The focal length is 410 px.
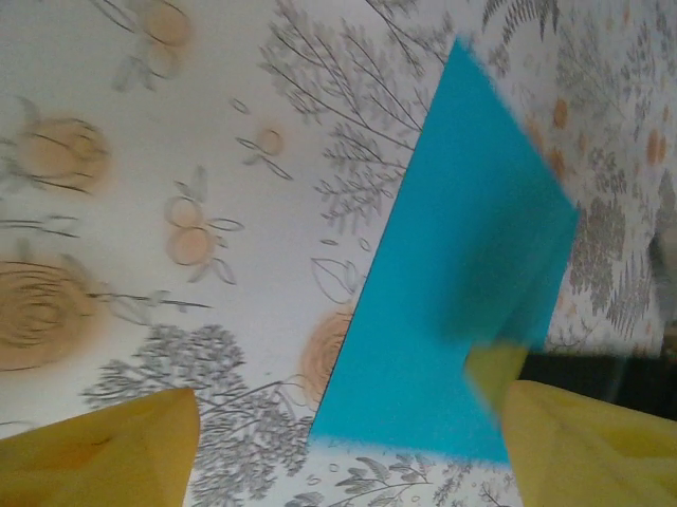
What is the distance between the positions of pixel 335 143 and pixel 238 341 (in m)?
0.079

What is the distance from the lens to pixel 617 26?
0.328 metres

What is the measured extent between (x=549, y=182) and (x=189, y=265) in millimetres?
247

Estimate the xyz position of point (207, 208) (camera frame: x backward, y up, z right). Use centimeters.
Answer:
(-12.4, 1.4, -4.1)

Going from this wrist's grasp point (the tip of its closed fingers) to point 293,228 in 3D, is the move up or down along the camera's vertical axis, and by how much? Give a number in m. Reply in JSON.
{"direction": "up", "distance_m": 0.043}

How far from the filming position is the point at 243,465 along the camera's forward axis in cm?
14.2

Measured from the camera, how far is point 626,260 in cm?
41.6

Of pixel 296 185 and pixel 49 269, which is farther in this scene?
pixel 296 185

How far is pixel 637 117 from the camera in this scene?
386 mm

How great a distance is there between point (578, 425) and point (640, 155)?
0.444 metres

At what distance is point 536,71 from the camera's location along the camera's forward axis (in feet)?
0.816

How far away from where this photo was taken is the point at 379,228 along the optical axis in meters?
0.173

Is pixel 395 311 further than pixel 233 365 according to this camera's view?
Yes

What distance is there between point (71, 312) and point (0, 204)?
0.030 meters

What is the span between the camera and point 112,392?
0.112m

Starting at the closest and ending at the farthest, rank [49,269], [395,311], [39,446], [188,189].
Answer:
[39,446]
[49,269]
[188,189]
[395,311]

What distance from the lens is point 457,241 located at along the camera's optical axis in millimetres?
212

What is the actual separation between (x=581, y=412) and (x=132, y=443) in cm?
7.9

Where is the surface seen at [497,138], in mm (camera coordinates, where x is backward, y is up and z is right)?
(-227, 64, 86)

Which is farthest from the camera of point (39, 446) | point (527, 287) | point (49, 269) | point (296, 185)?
point (527, 287)

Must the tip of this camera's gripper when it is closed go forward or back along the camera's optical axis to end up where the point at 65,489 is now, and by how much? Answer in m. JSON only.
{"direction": "back", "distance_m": 0.038}

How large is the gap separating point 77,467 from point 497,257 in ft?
0.736

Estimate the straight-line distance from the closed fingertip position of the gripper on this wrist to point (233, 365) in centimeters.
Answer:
5.6

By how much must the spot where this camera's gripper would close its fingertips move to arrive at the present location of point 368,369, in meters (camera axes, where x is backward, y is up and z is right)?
(-0.085, -0.016, 0.010)

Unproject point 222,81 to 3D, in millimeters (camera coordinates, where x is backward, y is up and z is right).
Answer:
(-123, 52, -36)

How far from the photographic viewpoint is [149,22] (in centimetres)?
10.8

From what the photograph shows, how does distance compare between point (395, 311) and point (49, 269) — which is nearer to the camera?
point (49, 269)
